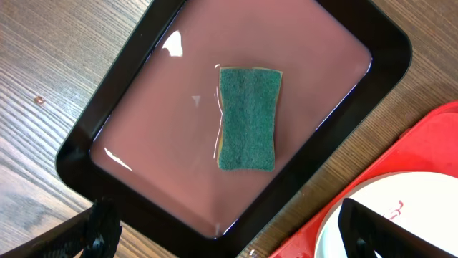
Could you tell me the width of the sponge?
4.5 cm
what length is the sponge
9.0 cm
The sponge is how far from the camera?
19.9 cm
